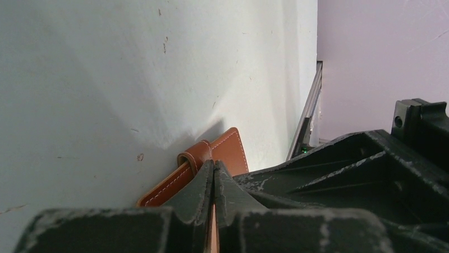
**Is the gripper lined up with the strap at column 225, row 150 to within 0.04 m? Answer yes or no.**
Yes.

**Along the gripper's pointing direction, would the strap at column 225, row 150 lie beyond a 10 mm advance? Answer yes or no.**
Yes.

